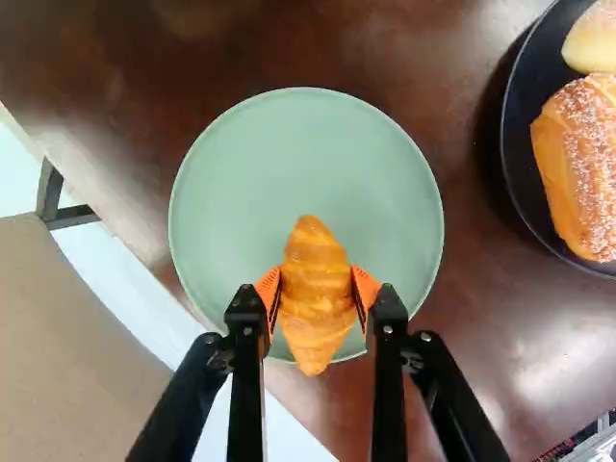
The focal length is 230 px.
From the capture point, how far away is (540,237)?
189mm

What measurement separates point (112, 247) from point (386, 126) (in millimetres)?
1391

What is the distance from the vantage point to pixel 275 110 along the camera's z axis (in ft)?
0.662

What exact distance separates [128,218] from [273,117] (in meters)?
0.192

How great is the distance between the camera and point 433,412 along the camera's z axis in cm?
10.4

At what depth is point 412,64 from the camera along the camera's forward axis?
197mm

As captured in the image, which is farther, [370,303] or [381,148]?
[381,148]

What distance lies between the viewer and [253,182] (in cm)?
21.9

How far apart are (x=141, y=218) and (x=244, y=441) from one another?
0.251 metres

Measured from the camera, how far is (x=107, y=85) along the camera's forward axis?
228 mm

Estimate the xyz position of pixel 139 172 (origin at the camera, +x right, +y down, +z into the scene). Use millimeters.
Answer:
(-187, -71, 238)

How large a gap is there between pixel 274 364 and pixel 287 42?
0.322 meters

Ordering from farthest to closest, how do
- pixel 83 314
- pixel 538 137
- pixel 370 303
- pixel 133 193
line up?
pixel 83 314, pixel 133 193, pixel 538 137, pixel 370 303

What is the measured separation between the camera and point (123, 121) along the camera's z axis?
232 millimetres

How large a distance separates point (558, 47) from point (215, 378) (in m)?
0.346

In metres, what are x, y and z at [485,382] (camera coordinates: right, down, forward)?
(0.173, 0.147, 0.233)

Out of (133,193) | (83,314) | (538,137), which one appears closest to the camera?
(538,137)

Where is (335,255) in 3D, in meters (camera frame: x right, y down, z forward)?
(0.013, 0.011, 0.171)

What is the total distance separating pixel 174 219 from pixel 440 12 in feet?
0.991

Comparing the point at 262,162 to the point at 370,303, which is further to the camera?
the point at 262,162

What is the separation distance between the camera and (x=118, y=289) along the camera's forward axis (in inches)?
44.40

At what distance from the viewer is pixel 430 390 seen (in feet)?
0.363

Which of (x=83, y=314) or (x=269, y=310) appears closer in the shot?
(x=269, y=310)
